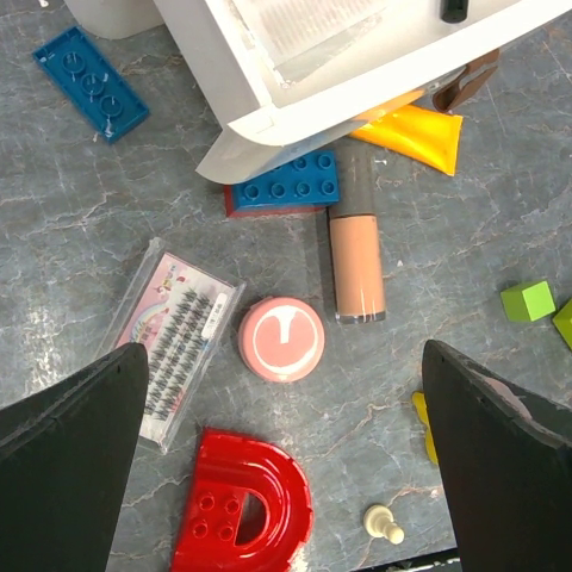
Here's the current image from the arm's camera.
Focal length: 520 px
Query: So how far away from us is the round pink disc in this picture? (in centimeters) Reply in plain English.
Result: Roughly 32.8cm from the viewpoint.
